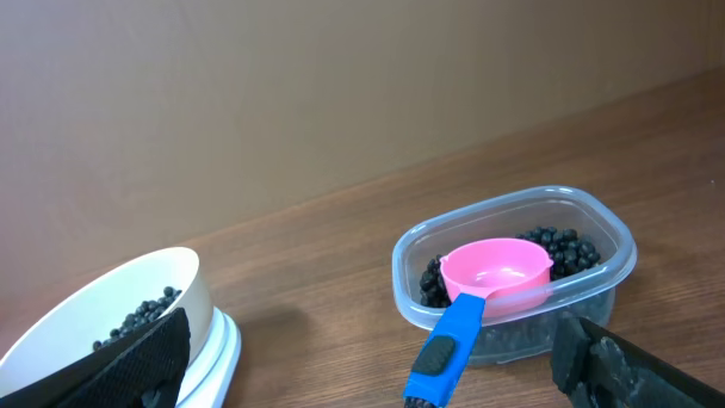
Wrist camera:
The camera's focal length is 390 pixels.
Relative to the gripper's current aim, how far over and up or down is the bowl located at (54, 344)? 29.8 cm left and 20.1 cm down
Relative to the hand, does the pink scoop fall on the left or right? right
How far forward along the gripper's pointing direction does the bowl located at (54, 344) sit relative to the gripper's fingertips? approx. 18.8 cm
